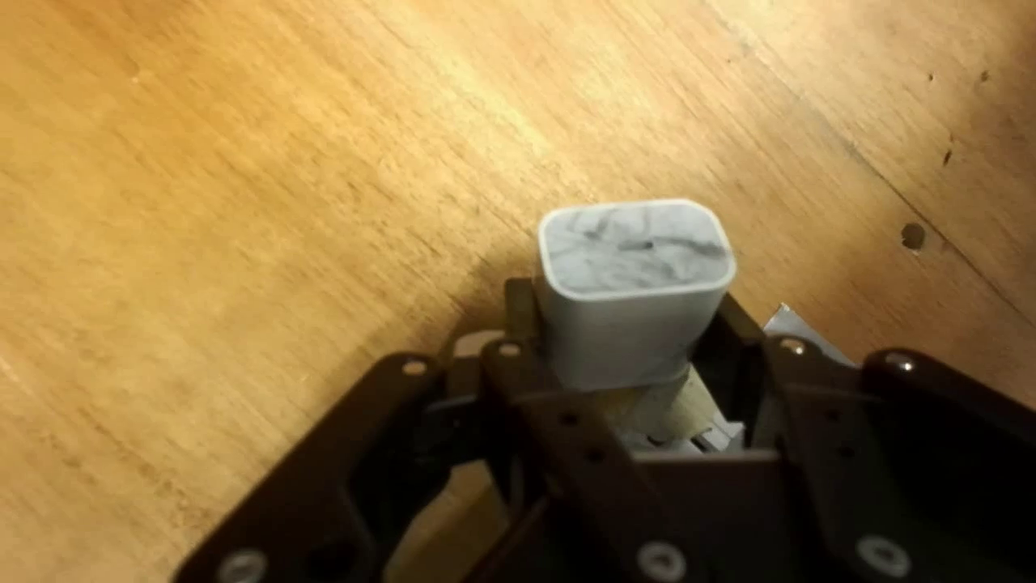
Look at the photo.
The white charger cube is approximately 41 mm in width.
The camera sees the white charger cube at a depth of 128 mm.
